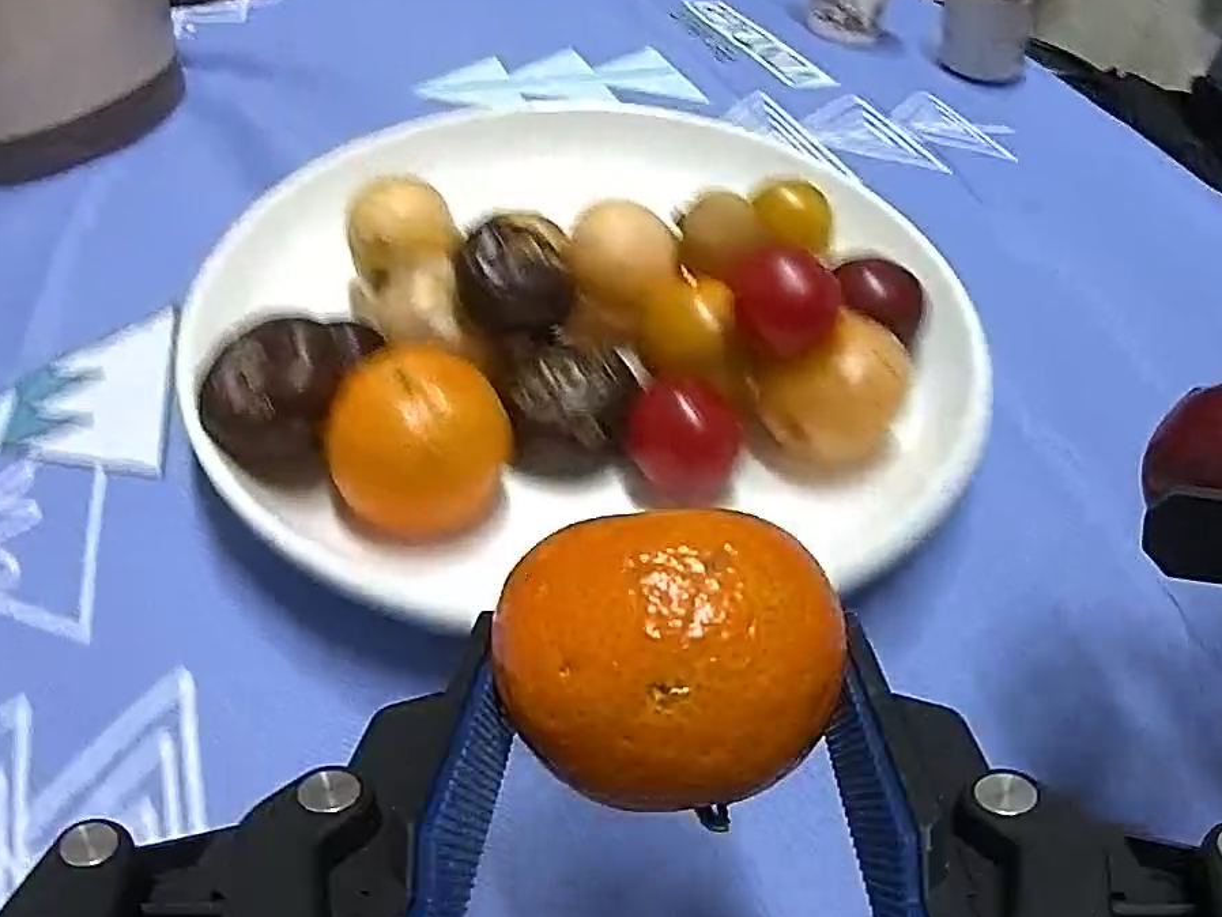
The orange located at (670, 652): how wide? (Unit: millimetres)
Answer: 44 mm
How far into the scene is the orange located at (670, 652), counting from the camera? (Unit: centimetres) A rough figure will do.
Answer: 9 cm
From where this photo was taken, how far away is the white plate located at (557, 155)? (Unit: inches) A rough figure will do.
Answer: 13 in
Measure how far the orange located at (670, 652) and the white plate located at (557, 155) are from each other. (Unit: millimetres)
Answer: 293 mm
